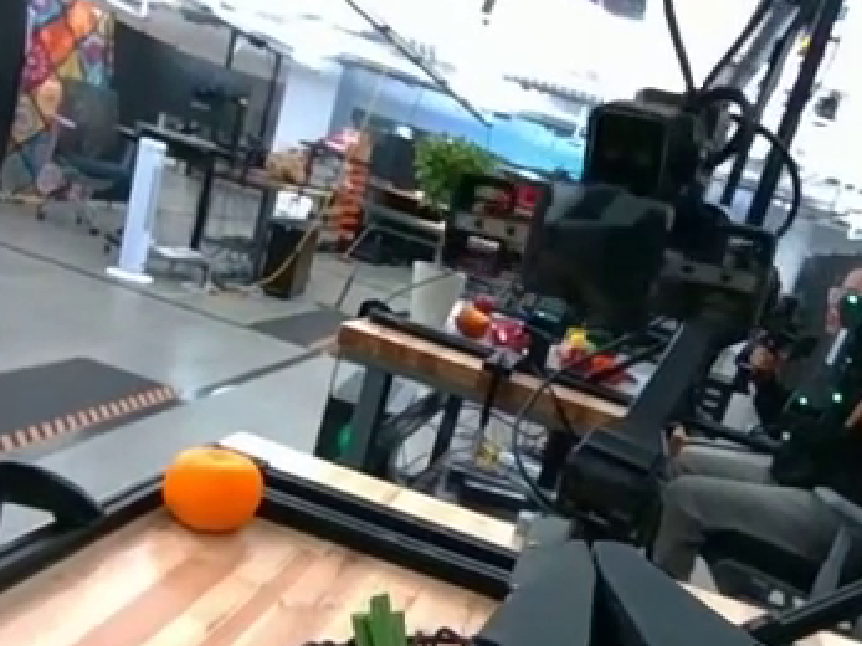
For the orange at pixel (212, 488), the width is 0.077 metres.
